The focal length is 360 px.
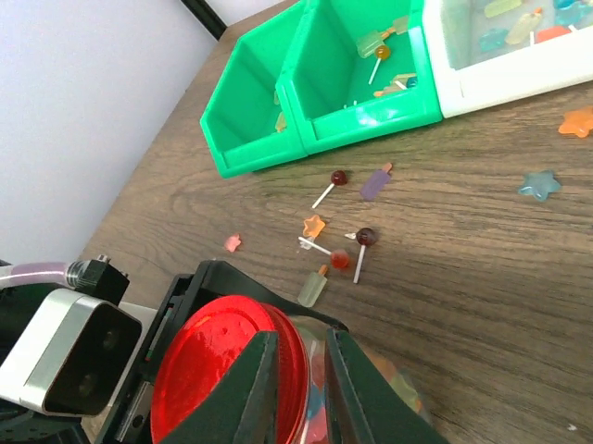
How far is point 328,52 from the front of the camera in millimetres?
360

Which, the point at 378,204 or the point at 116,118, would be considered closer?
the point at 378,204

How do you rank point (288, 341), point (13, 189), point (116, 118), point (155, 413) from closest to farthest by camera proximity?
point (288, 341)
point (155, 413)
point (13, 189)
point (116, 118)

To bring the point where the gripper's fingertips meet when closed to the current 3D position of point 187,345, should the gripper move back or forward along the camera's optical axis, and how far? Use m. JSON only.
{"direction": "forward", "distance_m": 0.043}

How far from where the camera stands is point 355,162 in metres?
0.329

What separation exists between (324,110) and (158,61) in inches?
22.50

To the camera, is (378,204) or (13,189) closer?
(378,204)

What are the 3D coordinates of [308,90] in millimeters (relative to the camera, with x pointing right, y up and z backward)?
(12, 119, -325)

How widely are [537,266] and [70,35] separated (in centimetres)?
78.3

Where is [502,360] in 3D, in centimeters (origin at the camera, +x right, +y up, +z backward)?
(10.9, -7.3, -18.7)

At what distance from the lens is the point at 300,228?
330 mm

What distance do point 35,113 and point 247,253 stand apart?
524 mm

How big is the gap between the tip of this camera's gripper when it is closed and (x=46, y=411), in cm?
9.5

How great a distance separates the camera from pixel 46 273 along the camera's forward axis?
0.157m

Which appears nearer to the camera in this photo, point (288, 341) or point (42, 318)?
point (288, 341)

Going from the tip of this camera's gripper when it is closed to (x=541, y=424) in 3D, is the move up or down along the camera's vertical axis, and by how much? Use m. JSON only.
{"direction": "down", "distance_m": 0.060}

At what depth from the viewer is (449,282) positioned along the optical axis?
0.225 meters

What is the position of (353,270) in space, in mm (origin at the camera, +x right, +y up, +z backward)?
(44, -37, -272)

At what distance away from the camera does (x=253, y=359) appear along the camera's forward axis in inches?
2.94

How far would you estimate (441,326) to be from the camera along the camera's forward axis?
8.44 inches

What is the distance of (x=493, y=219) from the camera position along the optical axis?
227mm

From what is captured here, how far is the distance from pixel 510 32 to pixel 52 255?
749 mm

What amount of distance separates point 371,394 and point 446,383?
0.541ft

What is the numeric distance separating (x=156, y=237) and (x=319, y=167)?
0.266m

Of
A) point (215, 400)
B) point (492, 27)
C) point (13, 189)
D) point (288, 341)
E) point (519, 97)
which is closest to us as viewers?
point (215, 400)

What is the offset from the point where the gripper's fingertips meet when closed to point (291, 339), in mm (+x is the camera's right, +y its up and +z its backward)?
(-3, -2, -16)

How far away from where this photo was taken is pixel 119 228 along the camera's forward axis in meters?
0.588
